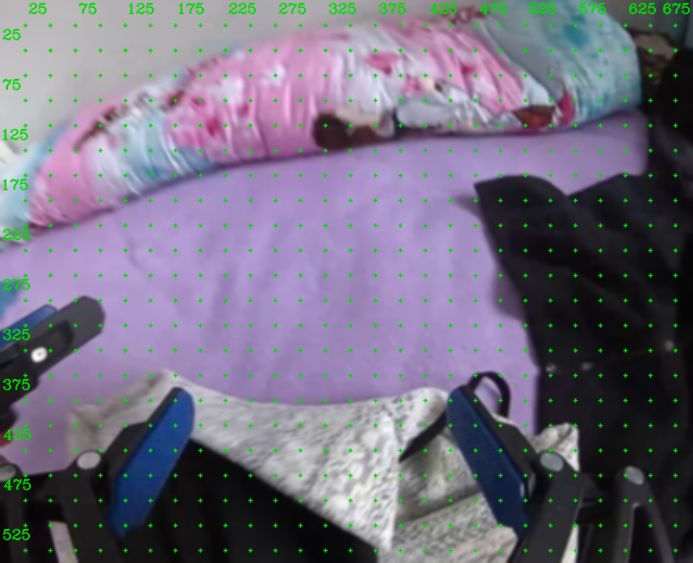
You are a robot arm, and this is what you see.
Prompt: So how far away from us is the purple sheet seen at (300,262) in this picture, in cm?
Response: 43.2

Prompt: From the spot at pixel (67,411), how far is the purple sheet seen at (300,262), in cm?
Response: 41.3

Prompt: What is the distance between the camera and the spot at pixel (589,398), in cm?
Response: 24.7

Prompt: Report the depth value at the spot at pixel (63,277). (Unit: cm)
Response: 54.4

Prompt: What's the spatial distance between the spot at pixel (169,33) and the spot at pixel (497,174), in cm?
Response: 88.0

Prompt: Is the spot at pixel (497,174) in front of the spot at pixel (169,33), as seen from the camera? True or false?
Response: true

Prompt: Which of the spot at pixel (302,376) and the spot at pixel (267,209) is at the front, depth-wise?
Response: spot at pixel (302,376)

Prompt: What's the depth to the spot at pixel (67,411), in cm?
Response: 34.0

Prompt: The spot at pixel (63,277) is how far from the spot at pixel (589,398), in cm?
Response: 90.3

